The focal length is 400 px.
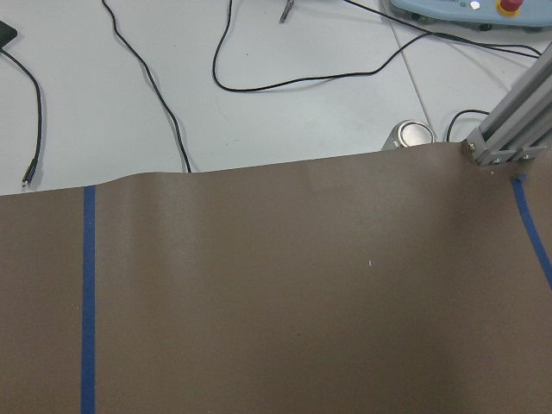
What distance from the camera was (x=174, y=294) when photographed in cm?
33.2

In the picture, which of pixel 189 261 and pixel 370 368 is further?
pixel 189 261

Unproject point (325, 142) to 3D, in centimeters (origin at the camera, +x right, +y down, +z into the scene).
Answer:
(6.5, -8.7, 52.7)

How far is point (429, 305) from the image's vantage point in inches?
13.45

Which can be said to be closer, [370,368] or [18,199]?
[370,368]

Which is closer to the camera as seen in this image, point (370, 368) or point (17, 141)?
point (370, 368)

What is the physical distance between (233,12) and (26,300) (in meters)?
0.489

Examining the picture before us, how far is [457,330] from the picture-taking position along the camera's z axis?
0.335 m

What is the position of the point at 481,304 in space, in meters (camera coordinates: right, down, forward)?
(0.178, 0.082, 0.345)

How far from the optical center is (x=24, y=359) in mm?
306

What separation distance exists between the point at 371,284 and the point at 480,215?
13.0 centimetres

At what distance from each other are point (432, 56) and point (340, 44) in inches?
5.50

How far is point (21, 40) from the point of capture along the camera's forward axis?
0.561m

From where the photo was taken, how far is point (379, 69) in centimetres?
58.3

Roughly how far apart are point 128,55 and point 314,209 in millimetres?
378

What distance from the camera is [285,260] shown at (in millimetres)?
349

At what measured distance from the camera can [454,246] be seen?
1.195 ft

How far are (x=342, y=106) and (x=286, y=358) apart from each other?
1.182 feet

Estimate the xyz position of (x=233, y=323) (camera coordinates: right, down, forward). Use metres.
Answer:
(-0.035, 0.093, 0.326)

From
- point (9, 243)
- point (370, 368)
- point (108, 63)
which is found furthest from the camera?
point (108, 63)

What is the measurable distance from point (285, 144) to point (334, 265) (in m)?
0.221

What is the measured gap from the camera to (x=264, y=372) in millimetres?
313

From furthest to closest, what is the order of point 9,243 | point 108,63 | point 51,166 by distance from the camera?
1. point 108,63
2. point 51,166
3. point 9,243
